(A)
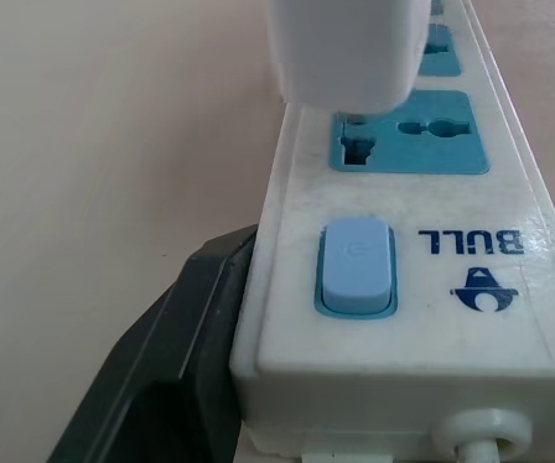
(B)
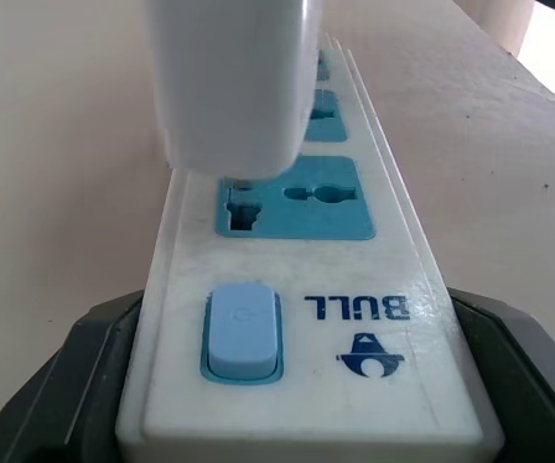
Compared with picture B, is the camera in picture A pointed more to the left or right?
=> left
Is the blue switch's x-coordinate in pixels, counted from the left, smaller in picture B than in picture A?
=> yes
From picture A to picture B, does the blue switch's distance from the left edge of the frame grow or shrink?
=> shrink
